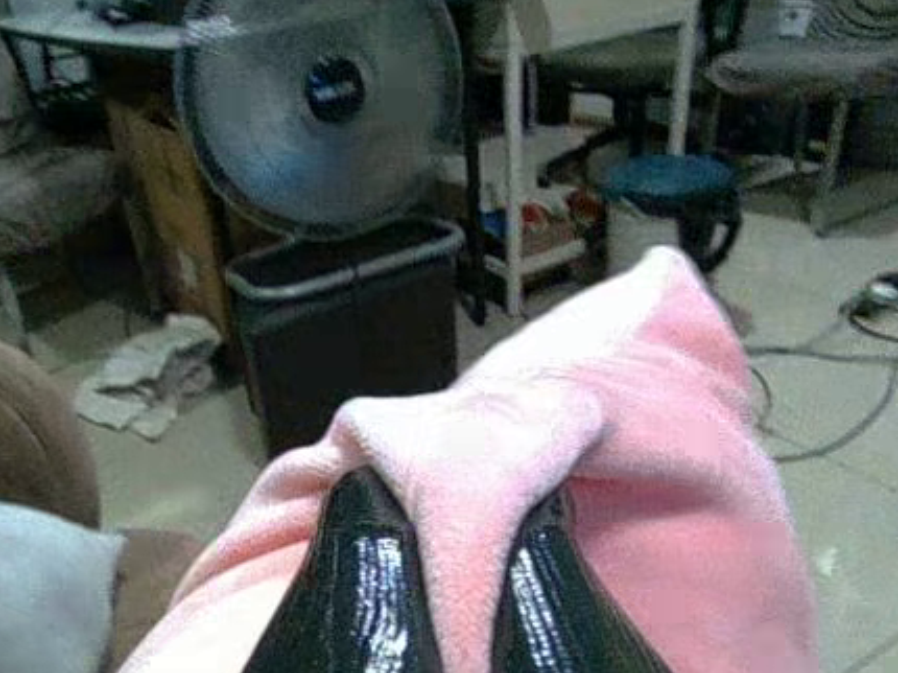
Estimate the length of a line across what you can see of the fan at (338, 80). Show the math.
True size ≈ 44.0 cm
Edges: (176, 80), (460, 80)
Size in pixels = 460 - 176 = 284 px
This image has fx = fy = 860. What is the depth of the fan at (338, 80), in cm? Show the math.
Distance = focal length · true size / size in pixels = 860 · 44.0 / 284 = 133.2 cm
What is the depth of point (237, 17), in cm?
123.7
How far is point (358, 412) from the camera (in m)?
0.096
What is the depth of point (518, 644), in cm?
6.4
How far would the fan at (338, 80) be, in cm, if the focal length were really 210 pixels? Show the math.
Distance = focal length · true size / size in pixels = 210 · 44.0 / 284 = 32.5 cm
